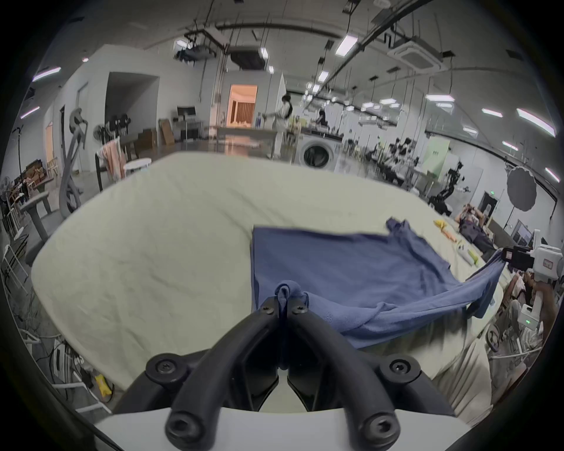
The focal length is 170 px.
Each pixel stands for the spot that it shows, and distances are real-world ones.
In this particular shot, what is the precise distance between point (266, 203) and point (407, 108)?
26.231 feet

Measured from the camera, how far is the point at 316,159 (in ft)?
7.106

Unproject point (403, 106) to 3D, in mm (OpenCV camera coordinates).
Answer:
(5070, -5019, 4495)

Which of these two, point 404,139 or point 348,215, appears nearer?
point 348,215

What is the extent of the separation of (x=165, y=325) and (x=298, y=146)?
223.1 centimetres

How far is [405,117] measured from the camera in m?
4.564

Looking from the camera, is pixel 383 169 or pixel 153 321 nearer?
pixel 153 321

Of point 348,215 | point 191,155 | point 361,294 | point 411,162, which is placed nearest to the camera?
point 361,294

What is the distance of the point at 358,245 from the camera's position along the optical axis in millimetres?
414

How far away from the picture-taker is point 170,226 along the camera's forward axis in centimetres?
33.8

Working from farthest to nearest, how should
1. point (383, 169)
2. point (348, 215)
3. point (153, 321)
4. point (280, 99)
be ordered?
point (280, 99)
point (383, 169)
point (348, 215)
point (153, 321)

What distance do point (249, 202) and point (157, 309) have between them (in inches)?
14.89

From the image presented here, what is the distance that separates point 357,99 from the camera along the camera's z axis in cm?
592.2

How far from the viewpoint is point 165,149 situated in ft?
11.456

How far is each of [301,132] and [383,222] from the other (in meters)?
1.797

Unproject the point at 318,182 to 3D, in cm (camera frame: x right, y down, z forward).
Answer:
(18.0, -21.8, 79.4)

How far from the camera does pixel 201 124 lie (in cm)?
509.2

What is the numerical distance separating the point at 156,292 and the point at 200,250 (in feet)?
0.399

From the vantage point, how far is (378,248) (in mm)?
417

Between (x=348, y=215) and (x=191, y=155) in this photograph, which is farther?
(x=191, y=155)

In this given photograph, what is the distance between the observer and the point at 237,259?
0.309m

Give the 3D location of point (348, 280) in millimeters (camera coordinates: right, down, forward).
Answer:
(137, 112, 314)

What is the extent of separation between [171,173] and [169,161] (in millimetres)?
226
